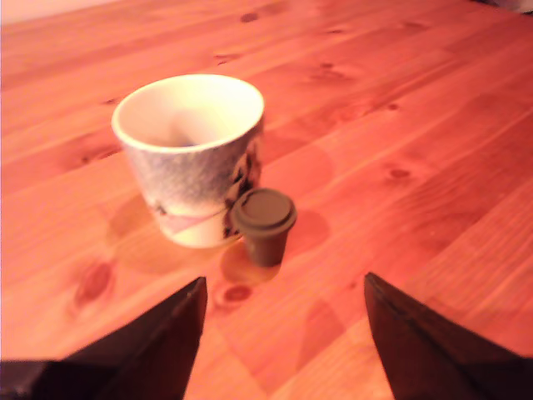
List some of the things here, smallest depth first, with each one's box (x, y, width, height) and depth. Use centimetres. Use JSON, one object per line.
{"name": "small brown cup", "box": [231, 188, 65, 79], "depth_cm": 20.4}
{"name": "white ceramic cup", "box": [112, 74, 152, 174], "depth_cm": 26.6}

